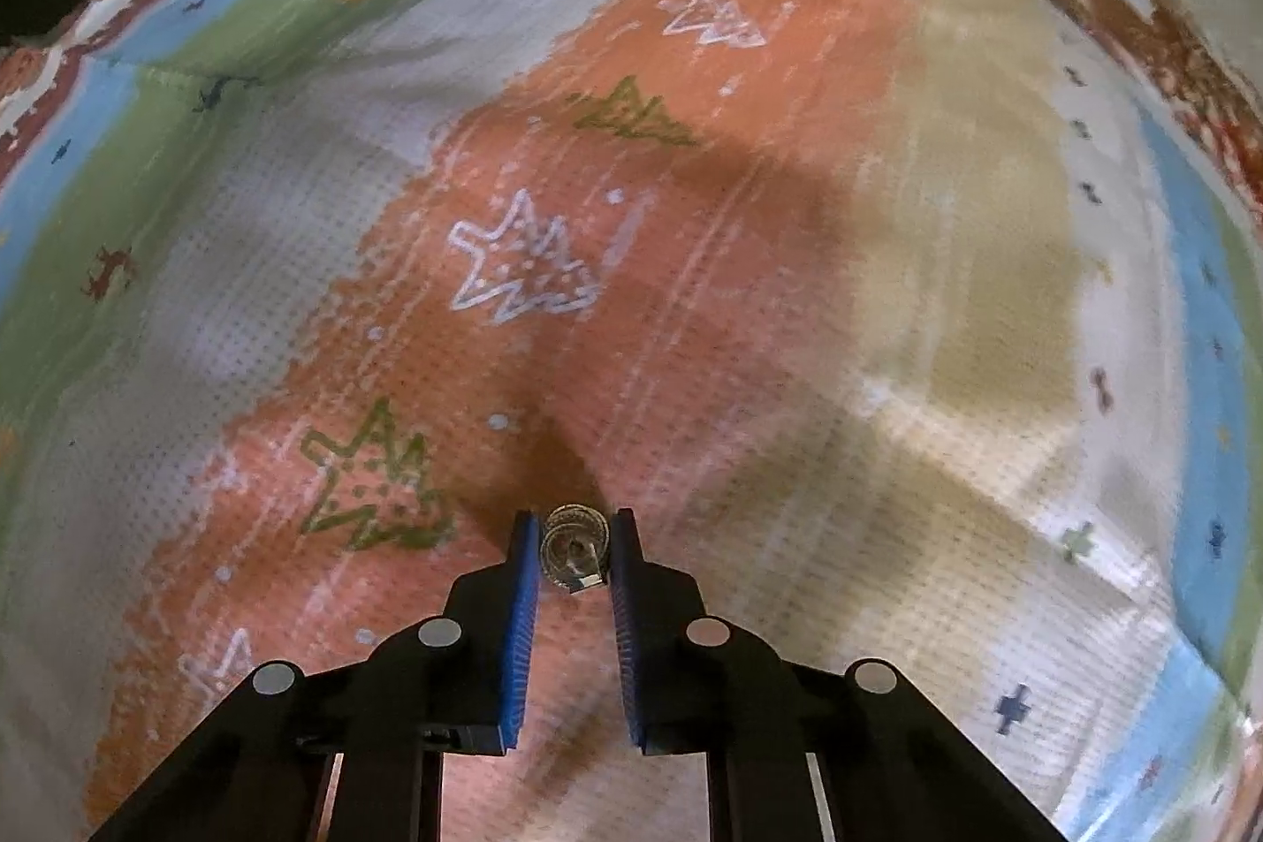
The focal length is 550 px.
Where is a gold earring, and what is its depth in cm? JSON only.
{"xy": [574, 547], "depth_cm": 11.9}
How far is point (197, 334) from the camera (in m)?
0.13
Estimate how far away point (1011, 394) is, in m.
0.13
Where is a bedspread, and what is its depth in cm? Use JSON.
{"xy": [762, 249], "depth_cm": 13.7}
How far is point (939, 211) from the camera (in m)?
0.15
